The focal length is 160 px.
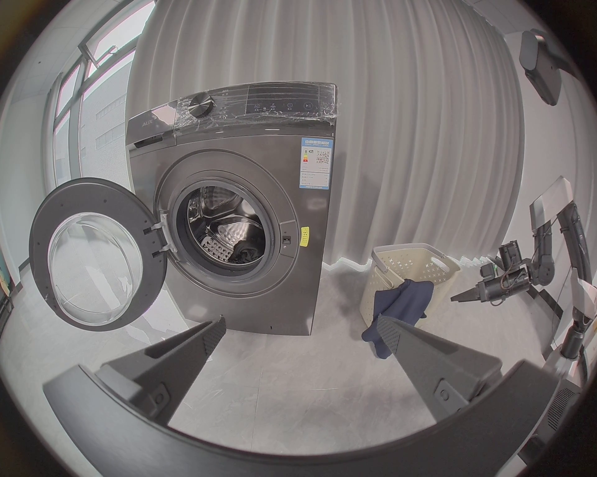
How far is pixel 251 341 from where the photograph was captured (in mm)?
590

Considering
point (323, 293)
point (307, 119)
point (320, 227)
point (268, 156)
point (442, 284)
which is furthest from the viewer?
point (323, 293)

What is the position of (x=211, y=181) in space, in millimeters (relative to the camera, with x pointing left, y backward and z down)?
(208, -349, -137)

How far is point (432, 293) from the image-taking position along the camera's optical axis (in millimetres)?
410

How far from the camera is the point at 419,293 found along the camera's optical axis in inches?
16.02

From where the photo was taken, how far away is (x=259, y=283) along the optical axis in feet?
1.598

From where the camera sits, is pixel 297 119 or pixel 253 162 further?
pixel 253 162

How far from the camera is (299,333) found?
602 mm

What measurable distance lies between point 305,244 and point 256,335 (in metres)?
0.496

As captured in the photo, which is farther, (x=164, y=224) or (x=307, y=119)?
(x=164, y=224)

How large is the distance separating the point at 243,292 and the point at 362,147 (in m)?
0.956

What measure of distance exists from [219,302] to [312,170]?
21.09 inches

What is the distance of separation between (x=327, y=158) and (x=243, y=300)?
501mm

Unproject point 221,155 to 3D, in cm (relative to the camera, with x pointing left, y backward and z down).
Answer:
(17.5, -32.4, -19.0)

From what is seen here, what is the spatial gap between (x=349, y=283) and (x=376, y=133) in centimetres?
89.6

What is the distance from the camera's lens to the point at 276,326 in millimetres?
582

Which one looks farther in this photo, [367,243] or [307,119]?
[367,243]

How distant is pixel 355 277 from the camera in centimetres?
99.9

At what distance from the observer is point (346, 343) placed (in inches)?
23.41

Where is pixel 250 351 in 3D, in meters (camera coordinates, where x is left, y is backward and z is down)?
(0.191, -0.550, 0.456)

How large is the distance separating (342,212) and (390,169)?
1.253 feet

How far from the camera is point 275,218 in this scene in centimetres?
39.6

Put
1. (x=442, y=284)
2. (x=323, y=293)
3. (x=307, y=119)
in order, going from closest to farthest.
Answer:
(x=307, y=119) < (x=442, y=284) < (x=323, y=293)
